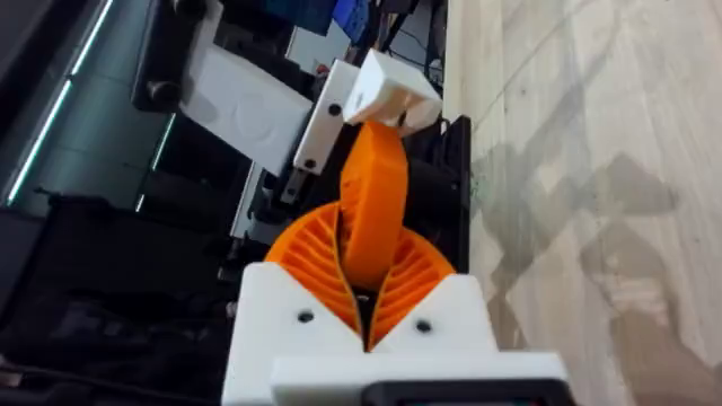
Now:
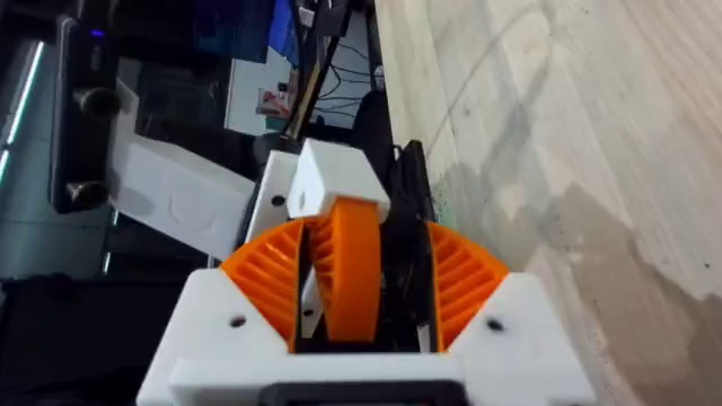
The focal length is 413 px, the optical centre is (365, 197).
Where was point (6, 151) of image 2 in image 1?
[68, 81]
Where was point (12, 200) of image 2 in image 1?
[67, 127]
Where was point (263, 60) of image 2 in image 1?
[324, 32]
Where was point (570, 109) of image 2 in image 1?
[629, 91]
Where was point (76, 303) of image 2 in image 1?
[111, 227]
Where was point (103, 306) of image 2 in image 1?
[134, 234]
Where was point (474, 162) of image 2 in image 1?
[520, 140]
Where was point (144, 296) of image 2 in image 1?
[173, 233]
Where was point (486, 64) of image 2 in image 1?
[552, 46]
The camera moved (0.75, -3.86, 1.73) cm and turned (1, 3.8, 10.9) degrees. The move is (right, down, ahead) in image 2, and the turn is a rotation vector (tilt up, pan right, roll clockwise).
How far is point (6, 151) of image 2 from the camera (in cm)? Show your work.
Match in image 1: (68, 81)
Lens distortion: small
With the camera's turn undone = (68, 81) rotated by (-1, -3.8, -10.9) degrees = (8, 146)
Disparity in y = 146 - 151 = -5 px, too small to triangulate
Depth ~ 283.2 cm
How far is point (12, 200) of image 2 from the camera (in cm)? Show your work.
Match in image 1: (67, 127)
Lens distortion: small
With the camera's turn undone = (67, 127) rotated by (-1, -3.8, -10.9) degrees = (16, 194)
Disparity in y = 194 - 200 = -6 px, too small to triangulate
Depth ~ 279.2 cm
